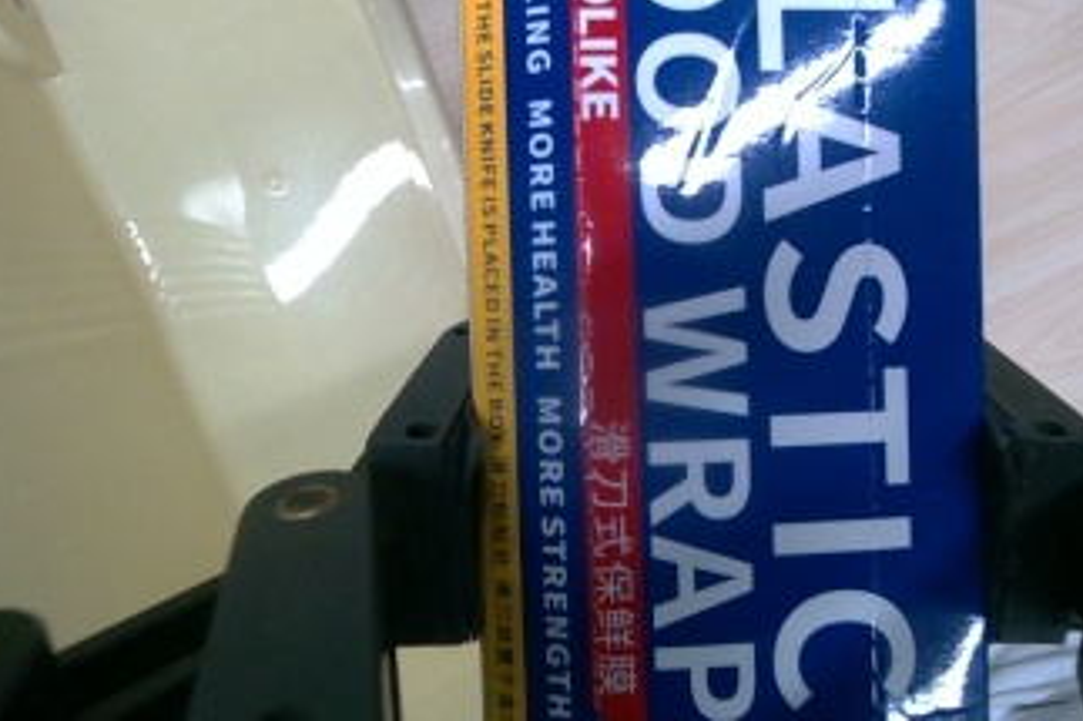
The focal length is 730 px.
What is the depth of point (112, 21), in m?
0.30
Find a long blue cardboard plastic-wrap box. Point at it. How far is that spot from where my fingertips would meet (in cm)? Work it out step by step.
Where the fingertips would meet: pixel (696, 367), depth ≈ 11.4 cm
Long blue cardboard plastic-wrap box: pixel (725, 135), depth ≈ 7.8 cm
Ahead = object depth - fingertip depth = 7.8 - 11.4 = -3.6 cm
Right of the fingertips ≈ 0.0 cm
Down from the fingertips ≈ -2.7 cm
Distance = sqrt(ahead^2 + right^2 + down^2) = sqrt((-3.6)^2 + 0.0^2 + (-2.7)^2) = 4.5 cm
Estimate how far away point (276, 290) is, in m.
0.32
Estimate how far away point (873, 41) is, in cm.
7.8
